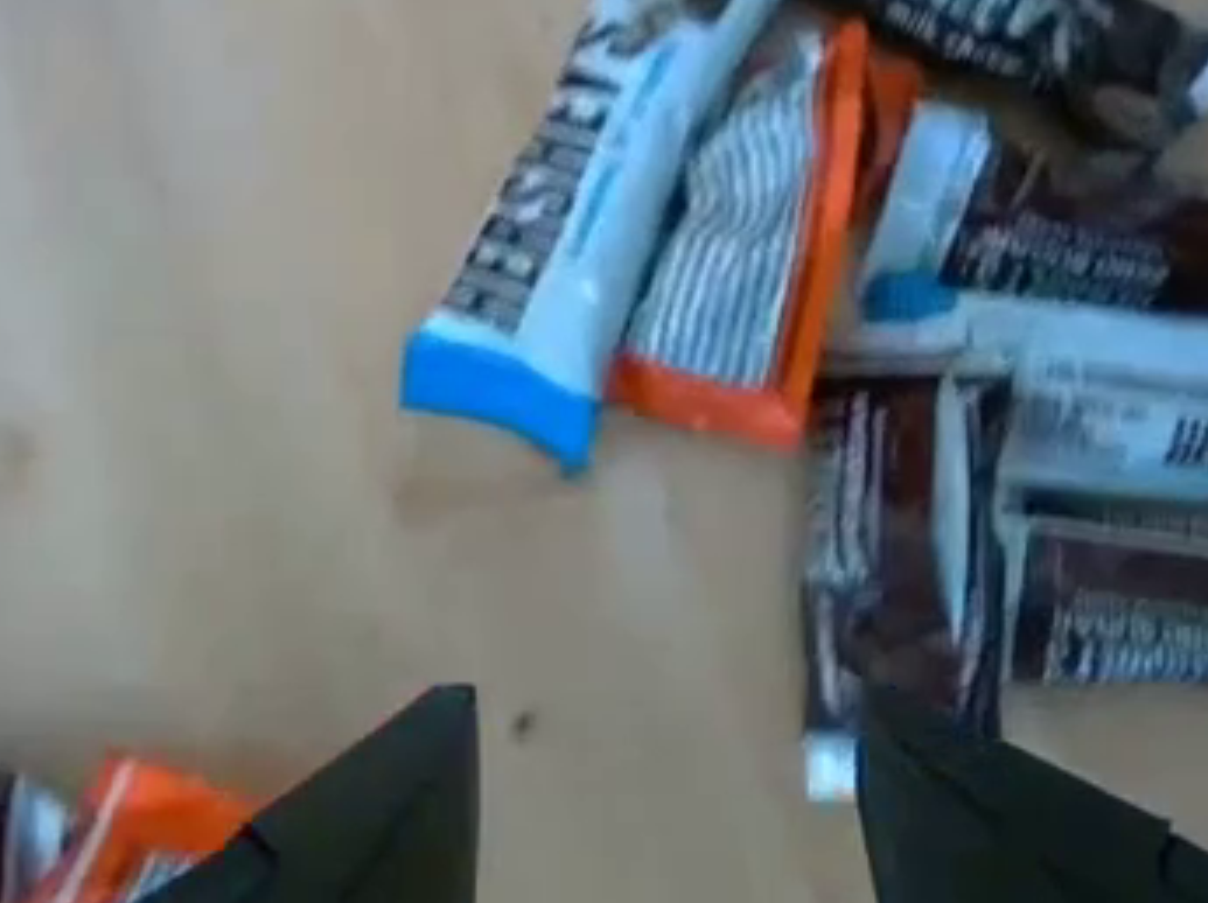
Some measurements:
The longest visible dimension of the orange wrapper @ 751,267 is 7 cm.
